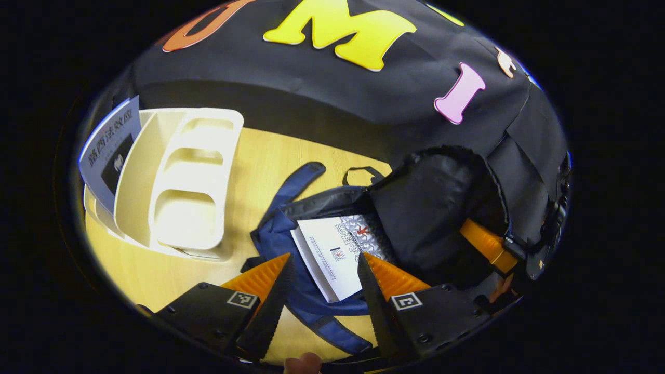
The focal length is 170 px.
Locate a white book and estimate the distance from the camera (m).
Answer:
(332, 252), 0.250 m

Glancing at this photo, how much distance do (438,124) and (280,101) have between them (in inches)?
21.38

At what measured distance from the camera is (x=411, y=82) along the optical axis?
0.347 metres

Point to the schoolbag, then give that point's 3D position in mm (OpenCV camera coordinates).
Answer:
[291,244], at (-69, 107, 260)

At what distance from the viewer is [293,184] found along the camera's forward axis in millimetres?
390

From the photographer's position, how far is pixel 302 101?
1.317 feet

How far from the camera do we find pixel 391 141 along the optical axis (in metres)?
0.573

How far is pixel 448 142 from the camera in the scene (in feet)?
1.592

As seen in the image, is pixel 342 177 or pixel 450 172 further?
pixel 342 177

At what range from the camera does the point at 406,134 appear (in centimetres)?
53.5

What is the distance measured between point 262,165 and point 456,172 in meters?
0.426

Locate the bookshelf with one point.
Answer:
(176,182)

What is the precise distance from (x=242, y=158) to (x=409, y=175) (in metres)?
0.399

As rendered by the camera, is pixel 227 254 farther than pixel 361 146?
No

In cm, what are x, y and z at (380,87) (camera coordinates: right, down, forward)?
(14.1, -33.5, 37.5)

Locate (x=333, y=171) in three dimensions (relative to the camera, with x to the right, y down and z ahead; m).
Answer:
(0.006, -0.064, 0.517)

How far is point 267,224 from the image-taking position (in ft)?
0.917

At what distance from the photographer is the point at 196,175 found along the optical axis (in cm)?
15.5

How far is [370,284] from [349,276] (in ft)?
0.543
